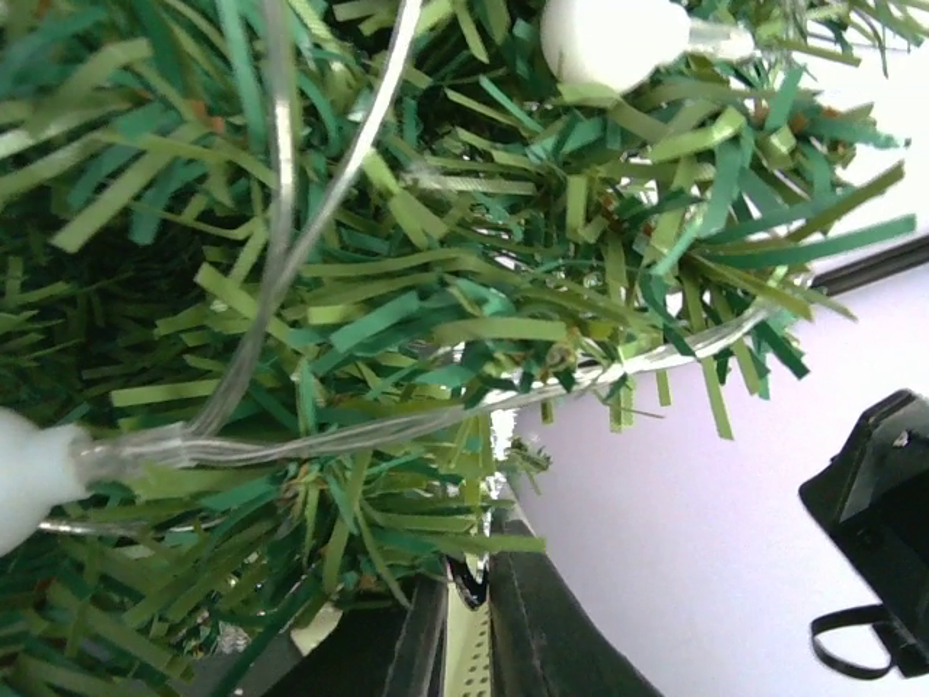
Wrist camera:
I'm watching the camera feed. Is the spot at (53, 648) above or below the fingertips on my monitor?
below
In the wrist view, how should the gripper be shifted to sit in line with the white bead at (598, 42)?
right 1.5 centimetres, then up 7.5 centimetres
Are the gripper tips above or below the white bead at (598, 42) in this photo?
below
